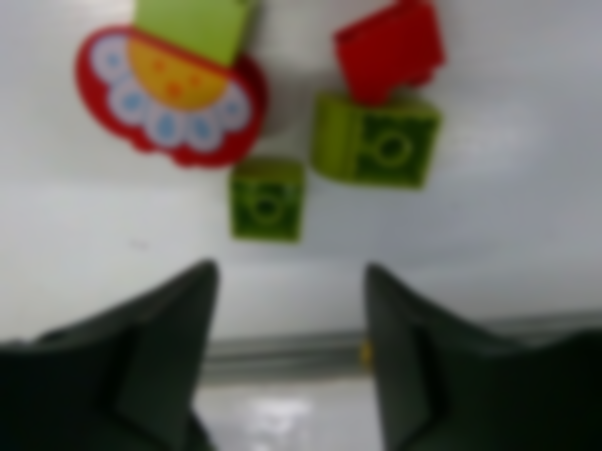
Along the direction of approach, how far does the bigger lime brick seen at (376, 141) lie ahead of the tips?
3.6 cm
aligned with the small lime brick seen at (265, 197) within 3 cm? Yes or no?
Yes
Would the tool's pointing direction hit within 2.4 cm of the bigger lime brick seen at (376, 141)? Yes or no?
No
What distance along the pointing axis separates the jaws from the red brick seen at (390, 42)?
3.6 cm
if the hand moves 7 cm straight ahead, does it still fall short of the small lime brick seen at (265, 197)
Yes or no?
No
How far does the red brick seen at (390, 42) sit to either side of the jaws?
3.4 cm to the right
